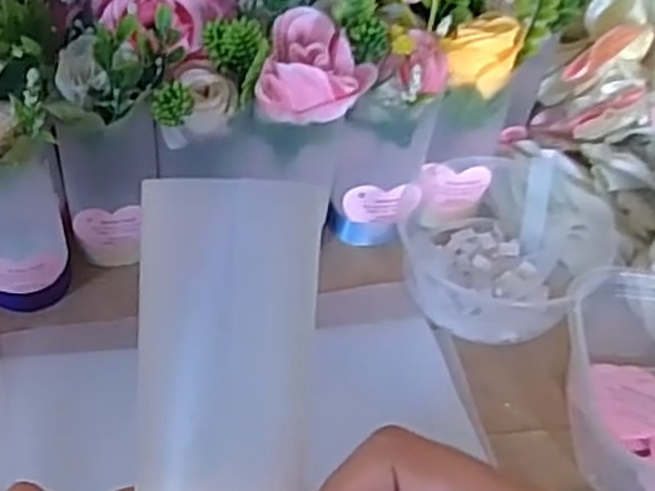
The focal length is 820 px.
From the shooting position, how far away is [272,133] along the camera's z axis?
444 mm

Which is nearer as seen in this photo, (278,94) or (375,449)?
(375,449)

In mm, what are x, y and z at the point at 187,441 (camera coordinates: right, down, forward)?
(-38, 53, 216)

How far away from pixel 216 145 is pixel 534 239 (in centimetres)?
19.9

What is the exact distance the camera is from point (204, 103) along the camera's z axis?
432 mm

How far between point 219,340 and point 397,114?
0.847 ft

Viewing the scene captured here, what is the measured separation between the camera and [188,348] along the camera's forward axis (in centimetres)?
21.8

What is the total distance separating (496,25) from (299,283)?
0.286m

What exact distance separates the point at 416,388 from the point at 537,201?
0.478ft

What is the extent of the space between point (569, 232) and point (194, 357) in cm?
34.5

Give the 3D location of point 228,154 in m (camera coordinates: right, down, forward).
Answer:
(-0.058, -0.052, 0.463)

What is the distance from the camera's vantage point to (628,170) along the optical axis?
1.691ft

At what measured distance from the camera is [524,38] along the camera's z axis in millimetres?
473

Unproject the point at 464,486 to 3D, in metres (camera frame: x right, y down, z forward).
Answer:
(0.032, 0.060, 0.211)

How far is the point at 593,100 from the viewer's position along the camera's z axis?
52.4 cm

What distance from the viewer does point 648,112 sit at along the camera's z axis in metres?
0.517

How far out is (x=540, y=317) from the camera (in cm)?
48.0

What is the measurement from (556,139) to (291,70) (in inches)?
8.54

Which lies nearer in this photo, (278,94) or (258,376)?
(258,376)

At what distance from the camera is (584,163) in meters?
0.526
